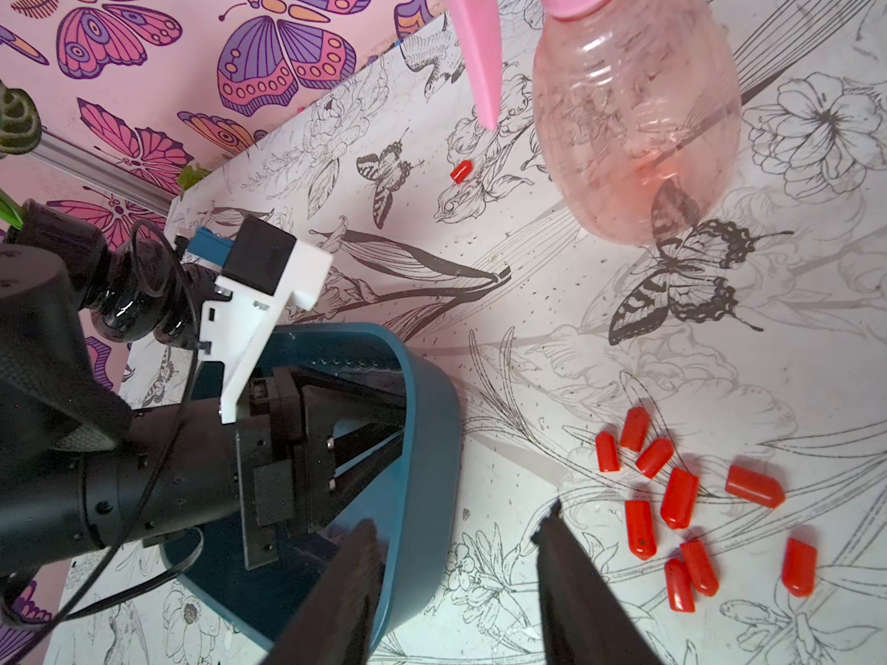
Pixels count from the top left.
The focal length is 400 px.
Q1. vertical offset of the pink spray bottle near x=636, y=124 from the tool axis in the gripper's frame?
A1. Up 82 mm.

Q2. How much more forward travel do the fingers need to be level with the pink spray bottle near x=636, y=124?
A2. 104 mm.

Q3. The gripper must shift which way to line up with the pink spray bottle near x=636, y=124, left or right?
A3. Right.

